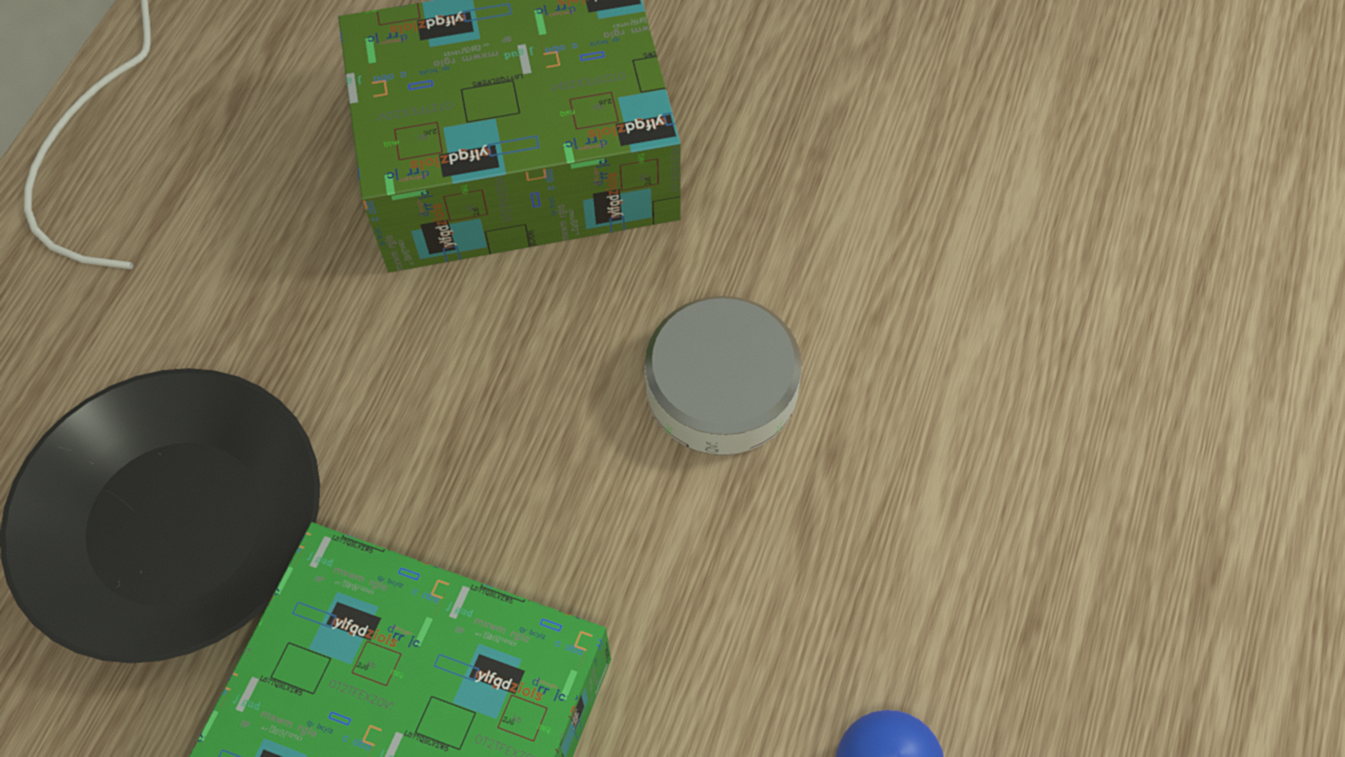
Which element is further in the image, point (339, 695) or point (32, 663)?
point (32, 663)

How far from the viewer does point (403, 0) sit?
899 mm

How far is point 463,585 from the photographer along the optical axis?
65.2cm

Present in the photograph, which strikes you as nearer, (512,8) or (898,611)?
(898,611)

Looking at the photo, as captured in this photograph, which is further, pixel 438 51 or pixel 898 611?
pixel 438 51

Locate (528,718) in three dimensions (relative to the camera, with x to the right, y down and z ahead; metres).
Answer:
(-0.066, 0.156, 0.623)

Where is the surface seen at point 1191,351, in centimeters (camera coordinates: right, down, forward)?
(29.5, -1.6, 77.3)

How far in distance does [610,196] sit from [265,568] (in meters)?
0.278

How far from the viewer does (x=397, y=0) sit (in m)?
0.899

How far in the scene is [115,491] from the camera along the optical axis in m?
0.733

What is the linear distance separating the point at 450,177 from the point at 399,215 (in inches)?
1.52

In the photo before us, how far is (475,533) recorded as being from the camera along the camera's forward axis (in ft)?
2.377

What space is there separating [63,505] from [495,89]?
0.325 metres

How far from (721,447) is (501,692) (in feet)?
0.598

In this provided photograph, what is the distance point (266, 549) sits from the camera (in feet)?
2.336

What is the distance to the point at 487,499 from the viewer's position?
0.734 meters

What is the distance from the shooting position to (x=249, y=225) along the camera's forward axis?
0.817m

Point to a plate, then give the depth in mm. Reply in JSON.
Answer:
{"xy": [158, 515], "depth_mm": 726}

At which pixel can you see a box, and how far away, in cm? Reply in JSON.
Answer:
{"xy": [507, 125], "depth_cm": 75.5}
